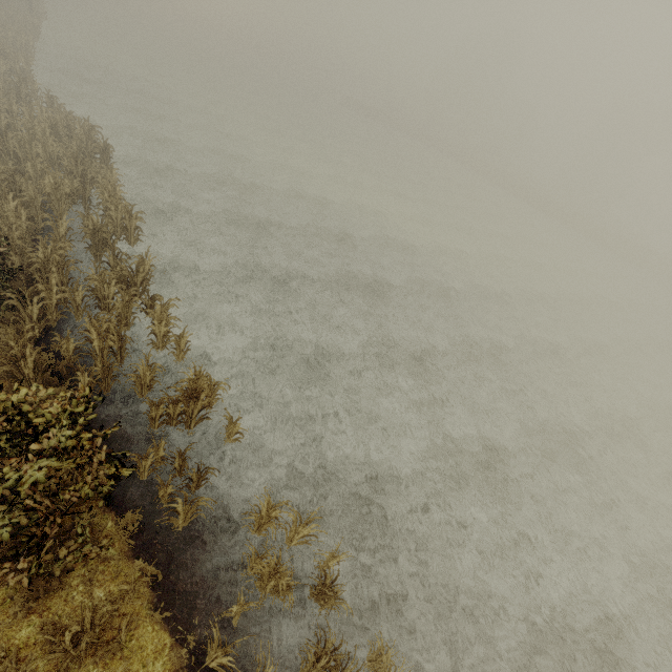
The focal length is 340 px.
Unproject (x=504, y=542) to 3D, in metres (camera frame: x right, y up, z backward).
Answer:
(5.01, -6.13, -9.98)

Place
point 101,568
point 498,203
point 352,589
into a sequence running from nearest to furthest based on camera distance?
1. point 101,568
2. point 352,589
3. point 498,203

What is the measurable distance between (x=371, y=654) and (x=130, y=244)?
15.4m

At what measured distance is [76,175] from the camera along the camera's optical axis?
14.7 meters

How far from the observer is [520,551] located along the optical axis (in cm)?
994

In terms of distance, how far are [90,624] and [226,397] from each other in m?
5.72

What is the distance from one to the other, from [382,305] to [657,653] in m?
14.4

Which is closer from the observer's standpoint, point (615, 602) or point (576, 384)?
point (615, 602)

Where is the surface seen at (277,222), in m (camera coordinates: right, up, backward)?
(-3.45, 6.74, -19.89)

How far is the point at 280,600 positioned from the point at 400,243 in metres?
21.6

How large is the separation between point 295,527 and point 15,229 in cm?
1261

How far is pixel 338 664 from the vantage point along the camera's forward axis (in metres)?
5.68

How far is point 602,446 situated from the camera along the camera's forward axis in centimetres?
1483

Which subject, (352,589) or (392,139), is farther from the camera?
(392,139)

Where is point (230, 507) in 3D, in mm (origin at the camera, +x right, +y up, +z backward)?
(-2569, -4179, -8180)

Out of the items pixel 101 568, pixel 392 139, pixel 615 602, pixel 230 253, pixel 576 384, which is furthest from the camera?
pixel 392 139

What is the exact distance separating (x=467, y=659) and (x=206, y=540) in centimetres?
650

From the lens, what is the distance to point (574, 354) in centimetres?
2039

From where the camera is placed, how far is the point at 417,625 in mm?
7758

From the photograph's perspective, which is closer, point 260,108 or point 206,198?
point 206,198
